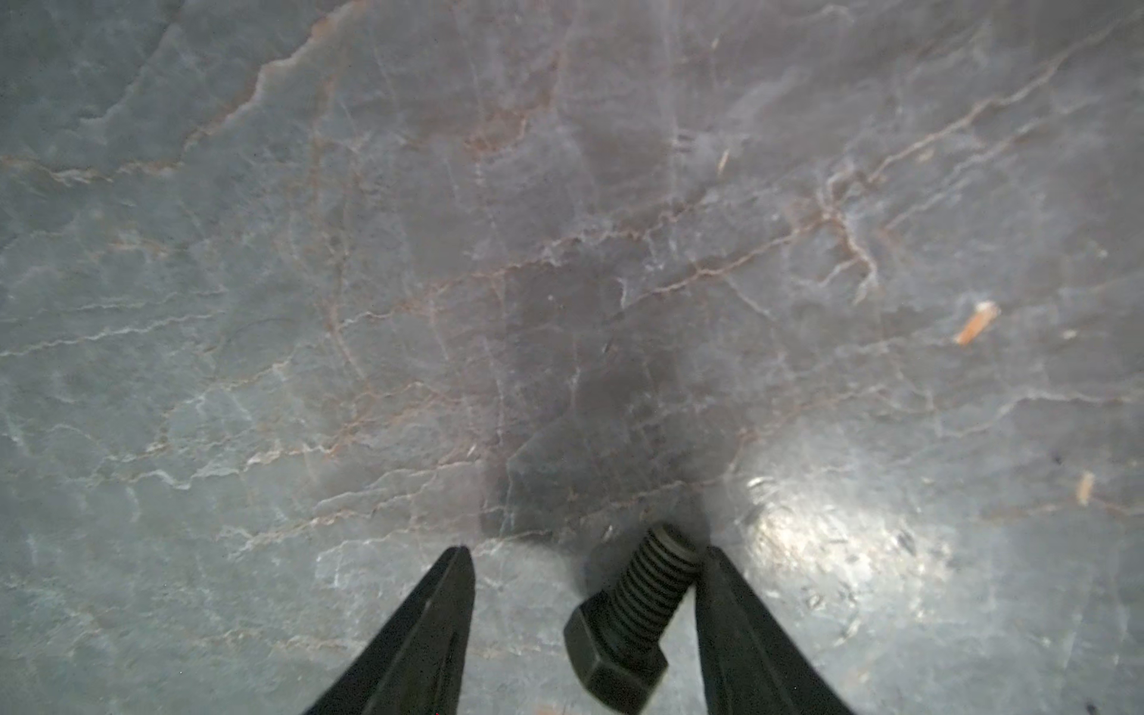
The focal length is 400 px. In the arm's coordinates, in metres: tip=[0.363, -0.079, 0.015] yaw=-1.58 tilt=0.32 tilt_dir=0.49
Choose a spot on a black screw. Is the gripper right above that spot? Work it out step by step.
Black screw: at (617, 624)
Spot straight below the gripper: (581, 551)
Offset right in the picture ≈ 0.010 m
Offset up in the picture ≈ -0.006 m
Picture right, in the arm's axes = (cos(yaw), sin(yaw)) = (cos(-1.58), sin(-1.58)) = (-0.009, -1.000)
Picture up, in the arm's axes = (-sin(yaw), cos(yaw)) = (1.000, -0.009)
Move = offset right × picture right + offset up × picture up = 0.010 × (-0.009, -1.000) + (-0.006) × (1.000, -0.009) = (-0.006, -0.010) m
Target = tip + move = (0.363, -0.079) + (-0.006, -0.010) = (0.357, -0.089) m
Distance to move = √((-0.006)² + (-0.010)²) = 0.012 m
Lined up (within 0.02 m)? 0.012 < 0.02, so yes
